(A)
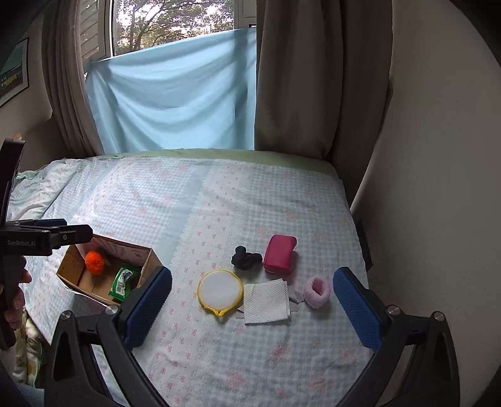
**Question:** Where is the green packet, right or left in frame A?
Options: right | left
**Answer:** left

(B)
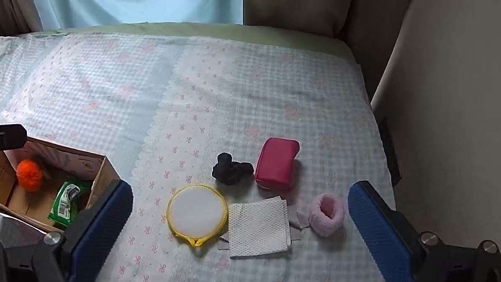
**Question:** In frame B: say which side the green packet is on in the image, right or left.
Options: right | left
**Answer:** left

